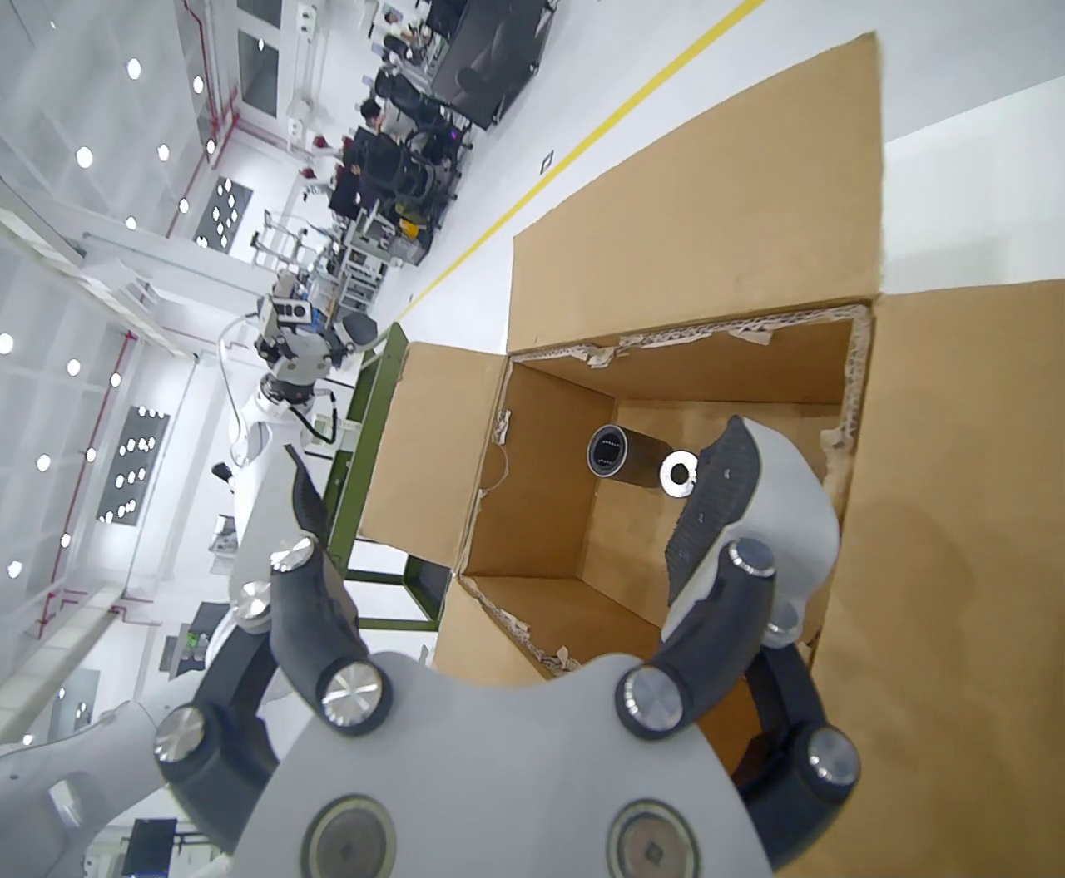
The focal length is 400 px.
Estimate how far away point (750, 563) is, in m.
0.071
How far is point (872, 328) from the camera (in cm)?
14.9
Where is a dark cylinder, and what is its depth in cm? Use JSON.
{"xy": [616, 443], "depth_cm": 38.8}
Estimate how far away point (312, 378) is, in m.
0.525
